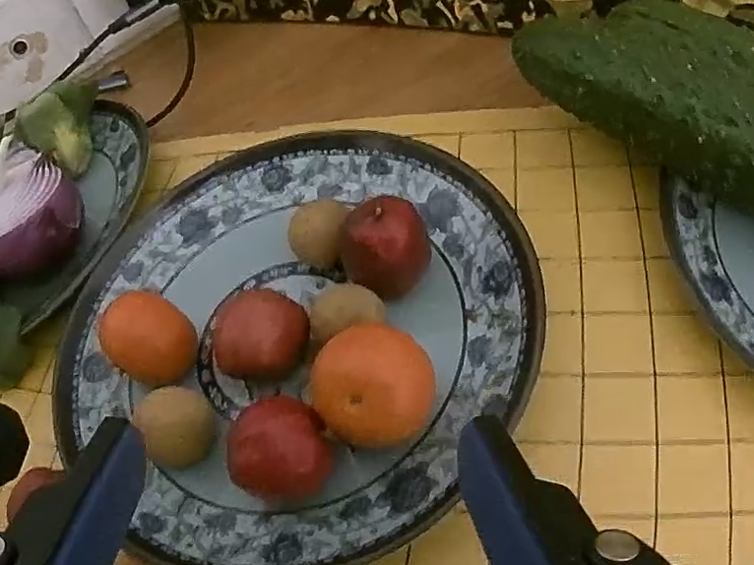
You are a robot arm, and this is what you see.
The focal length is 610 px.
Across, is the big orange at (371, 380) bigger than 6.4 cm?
nope

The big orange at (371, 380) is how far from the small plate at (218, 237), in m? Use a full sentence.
In the real scene, the small plate at (218, 237) and the big orange at (371, 380) are separated by 0.117 m, point to point.

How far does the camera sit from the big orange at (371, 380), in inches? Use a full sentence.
Along the camera's viewing axis, the big orange at (371, 380) is 6.2 in out.

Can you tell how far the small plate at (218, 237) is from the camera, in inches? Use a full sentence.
The distance from the camera to the small plate at (218, 237) is 9.9 in.

